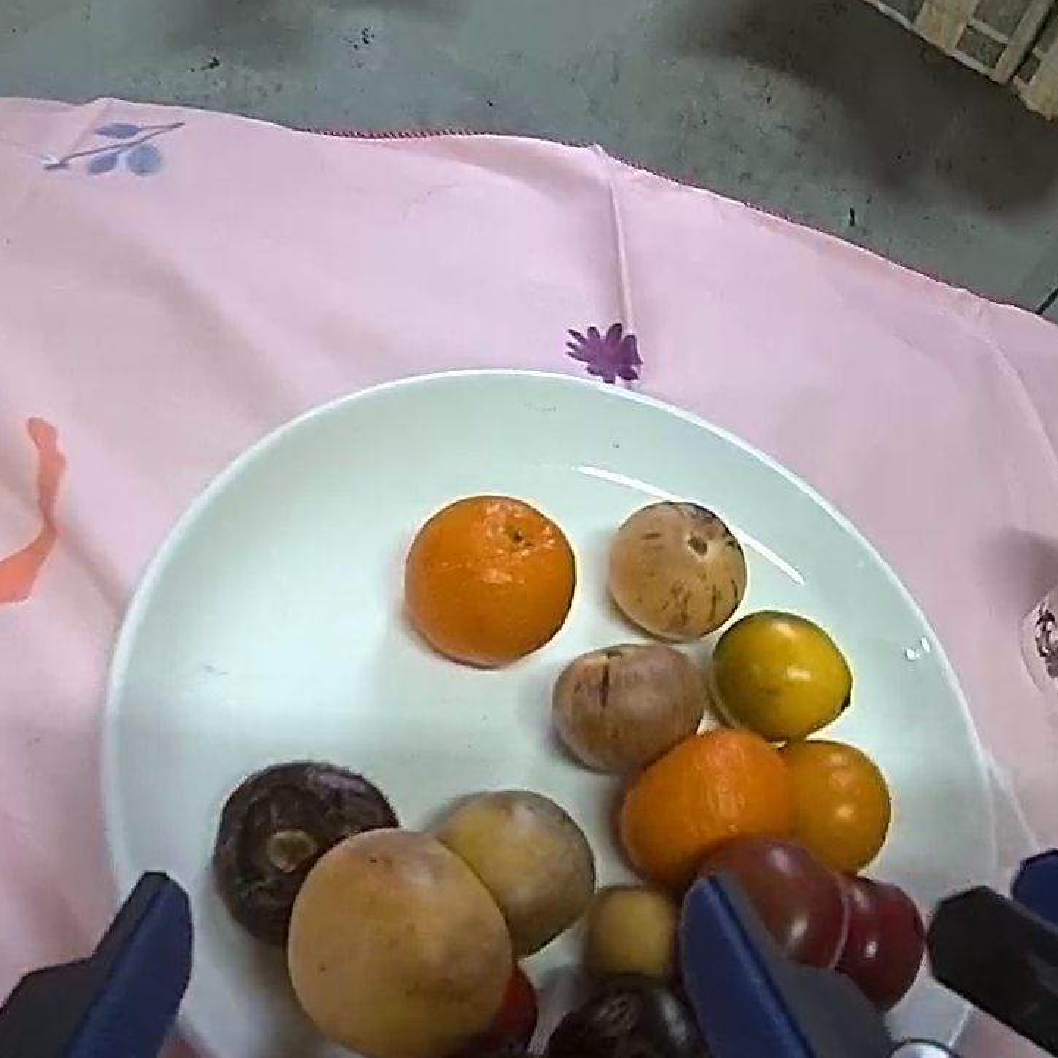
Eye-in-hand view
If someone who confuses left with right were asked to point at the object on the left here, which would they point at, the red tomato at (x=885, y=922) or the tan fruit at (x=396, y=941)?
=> The red tomato.
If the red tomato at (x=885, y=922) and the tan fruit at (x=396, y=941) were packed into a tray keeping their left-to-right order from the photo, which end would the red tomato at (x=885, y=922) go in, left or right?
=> Right.
